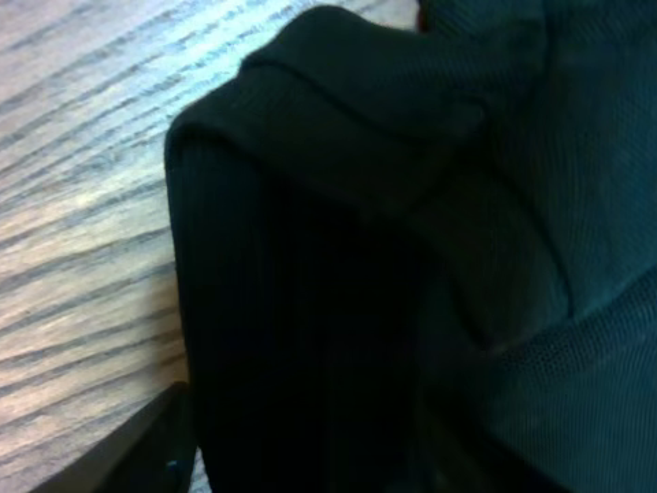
Tell me the distance from the viewpoint to pixel <18, 269>. (in mm) A rough figure will do. Digits only.
94
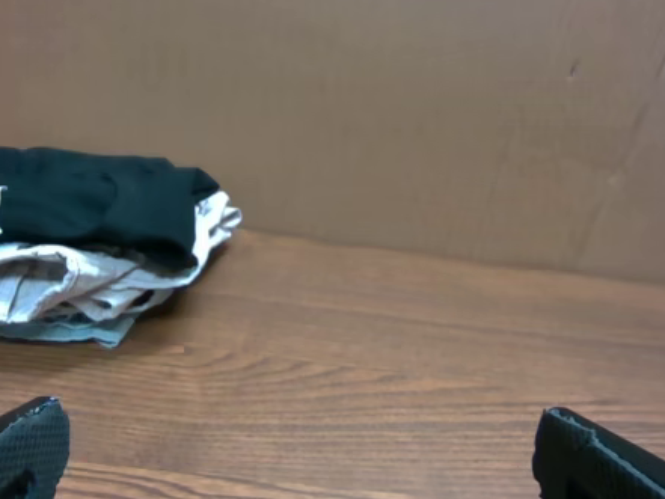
Tell me the distance from the viewpoint to pixel <58, 327>. (in mm) A rough figure will do. Digits only.
369
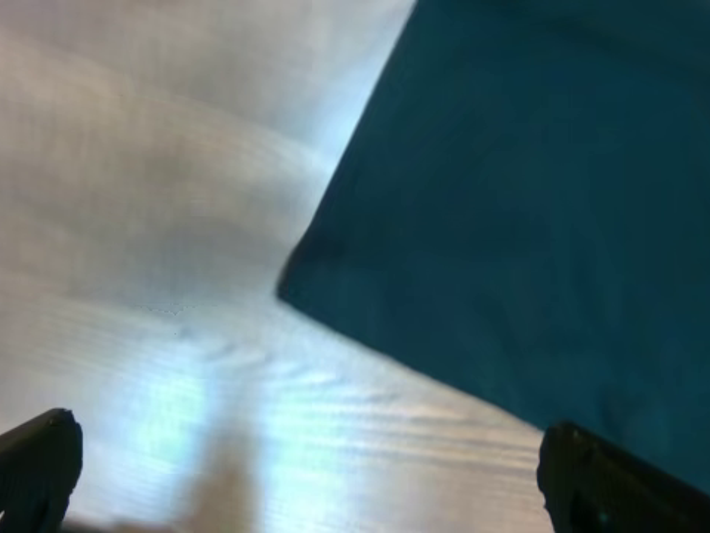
Tell me the distance from the viewpoint to pixel <429, 96>. (in mm) A rough figure will do. Digits only.
358
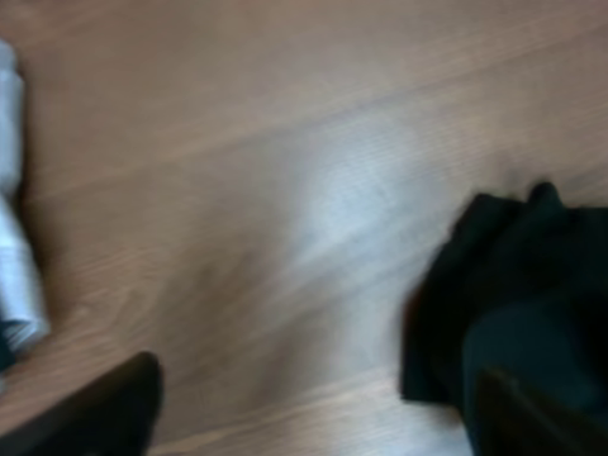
Tell me the distance from the viewpoint to pixel <552, 136>. (in mm) A rough figure will do. Digits only.
338
